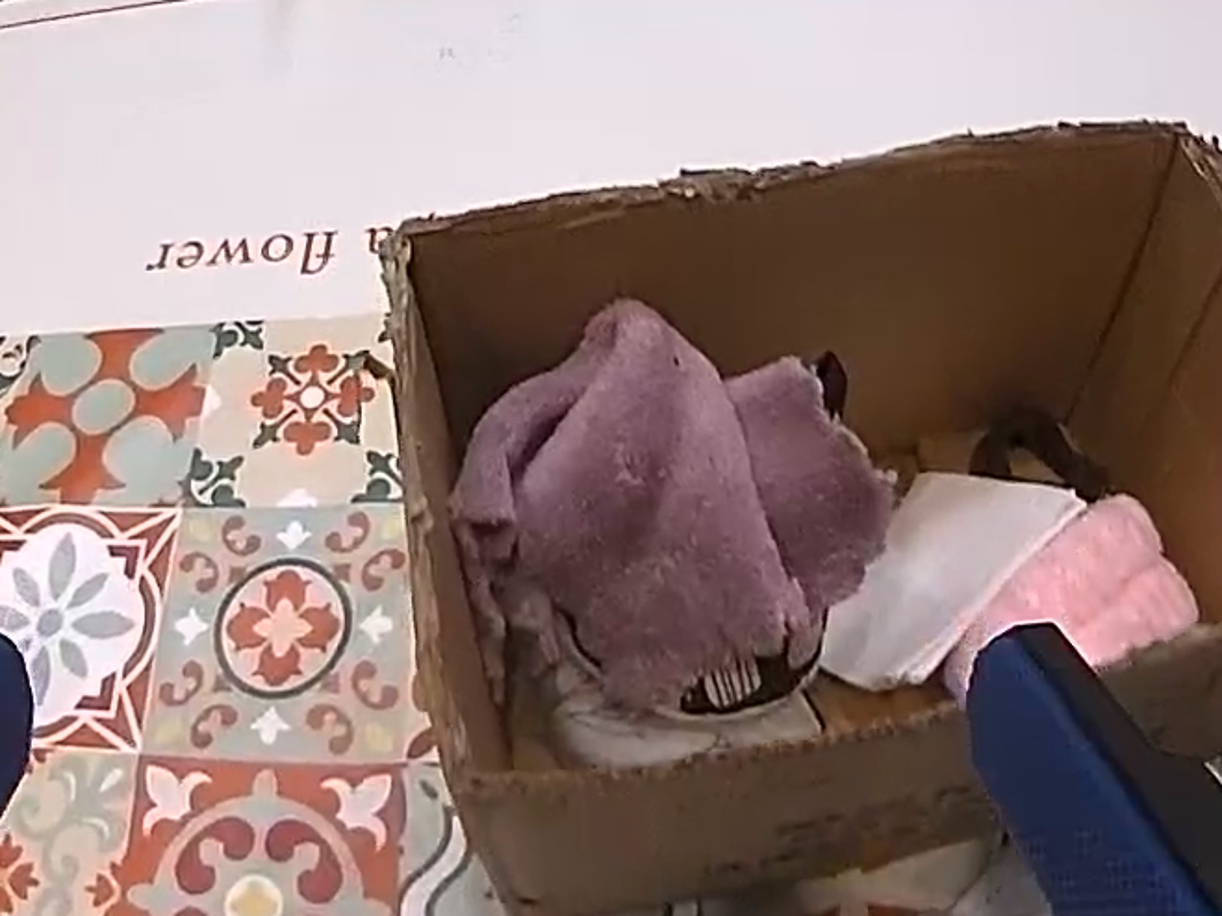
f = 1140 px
If this photo were printed on thin paper, held up to a light and viewed from the back, on which side would the pink cloth at <1104, 575> be: left or right? Answer: left
Which way, right or left, is the wrong direction to pan the camera to centre the white cloth at <959, 534>? Answer: left
